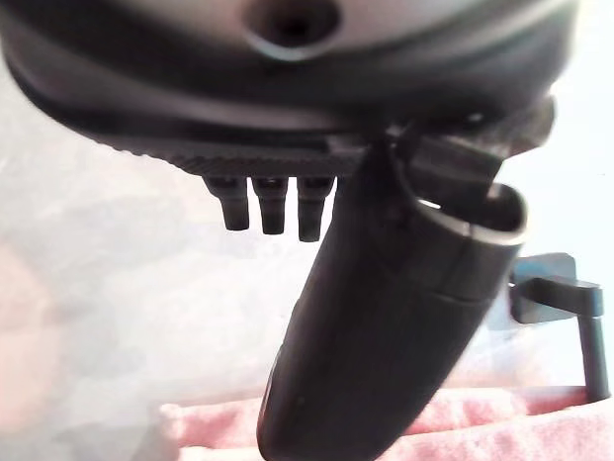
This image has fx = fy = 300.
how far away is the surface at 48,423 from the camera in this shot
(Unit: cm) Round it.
around 29 centimeters
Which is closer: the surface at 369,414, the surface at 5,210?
the surface at 369,414
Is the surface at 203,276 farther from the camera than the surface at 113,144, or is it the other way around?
the surface at 203,276
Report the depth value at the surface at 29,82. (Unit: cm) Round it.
around 6 centimeters
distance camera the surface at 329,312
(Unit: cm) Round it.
around 6 centimeters
